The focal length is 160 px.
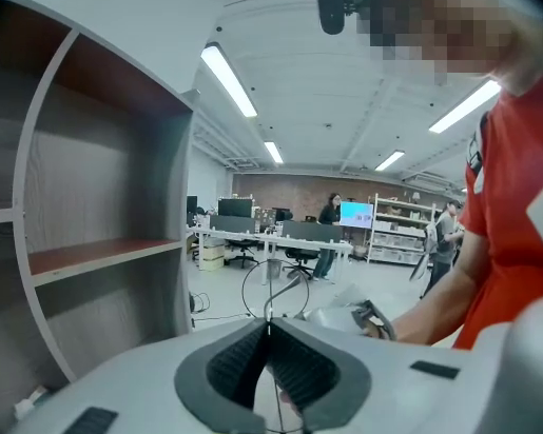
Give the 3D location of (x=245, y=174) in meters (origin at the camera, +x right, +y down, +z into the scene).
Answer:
(-0.826, -1.370, 4.995)

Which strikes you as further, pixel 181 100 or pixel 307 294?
pixel 307 294

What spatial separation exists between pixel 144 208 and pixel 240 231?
219.5cm

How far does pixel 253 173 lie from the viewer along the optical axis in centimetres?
492.1

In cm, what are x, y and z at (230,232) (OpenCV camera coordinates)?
(-67.2, 24.4, 253.3)

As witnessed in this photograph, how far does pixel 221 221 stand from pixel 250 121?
6.176ft

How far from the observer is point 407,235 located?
3.682m

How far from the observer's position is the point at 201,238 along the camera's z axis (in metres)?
2.746

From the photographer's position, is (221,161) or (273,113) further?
(221,161)

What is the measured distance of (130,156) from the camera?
10.32 inches

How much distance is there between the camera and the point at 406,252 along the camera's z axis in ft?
12.103

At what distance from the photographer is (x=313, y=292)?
2.251 meters

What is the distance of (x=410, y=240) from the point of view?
143.77 inches

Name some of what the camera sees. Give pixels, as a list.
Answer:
- glasses [277,290]

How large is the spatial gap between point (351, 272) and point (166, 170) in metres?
3.799

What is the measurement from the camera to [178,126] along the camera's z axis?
11.16 inches

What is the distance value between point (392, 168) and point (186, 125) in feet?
17.495
